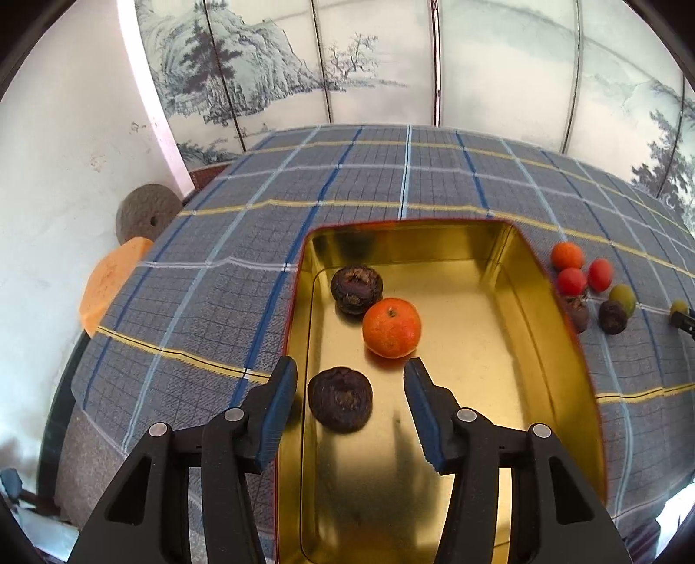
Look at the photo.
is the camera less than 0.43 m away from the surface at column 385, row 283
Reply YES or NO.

YES

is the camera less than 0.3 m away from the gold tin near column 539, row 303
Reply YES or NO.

YES

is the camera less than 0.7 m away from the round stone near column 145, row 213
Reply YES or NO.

NO

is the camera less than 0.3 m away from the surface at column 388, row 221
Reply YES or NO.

YES

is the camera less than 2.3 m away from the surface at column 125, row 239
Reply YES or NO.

YES

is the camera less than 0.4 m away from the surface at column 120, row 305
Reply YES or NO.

YES

